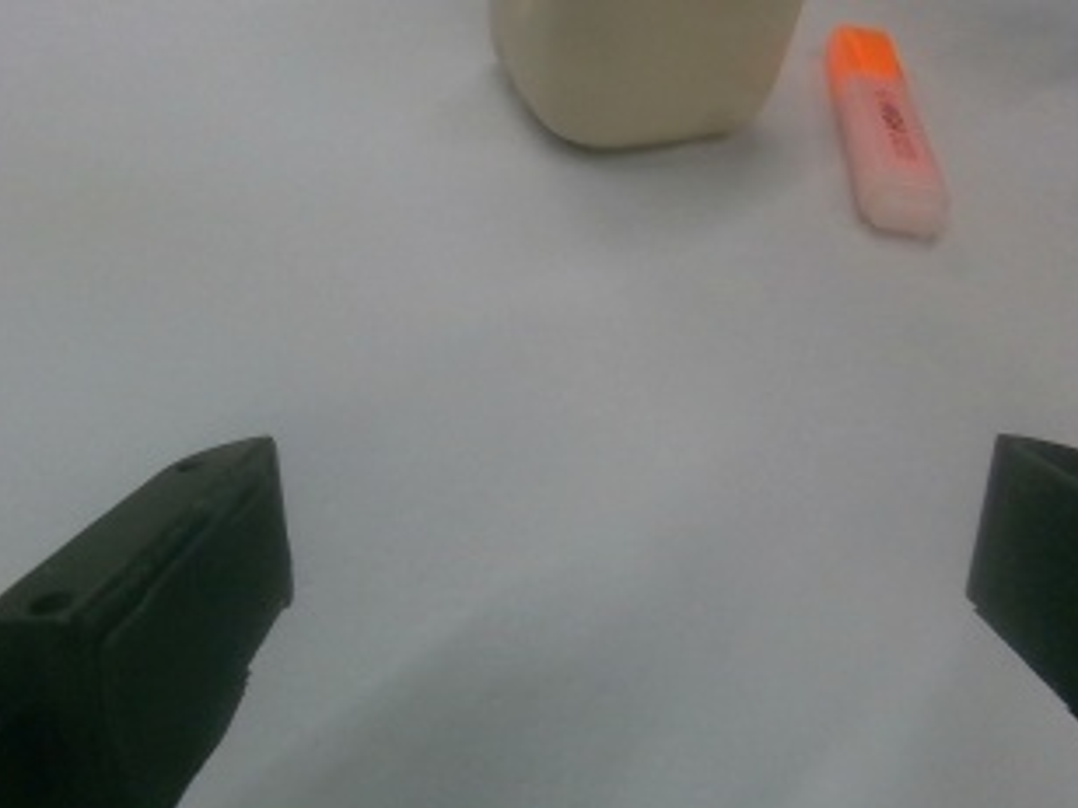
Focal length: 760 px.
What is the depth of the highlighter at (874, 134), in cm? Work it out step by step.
Real span ≈ 2.5 cm
Endpoints: (840, 143), (918, 124)
Span in the image = √((918 − 840)² + (143 − 124)²) = 80 px
Distance = focal length × real span ÷ span in the image = 760 × 2.5 ÷ 80 = 23.8 cm
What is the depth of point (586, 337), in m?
0.190
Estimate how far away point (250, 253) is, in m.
0.198
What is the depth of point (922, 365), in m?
0.195
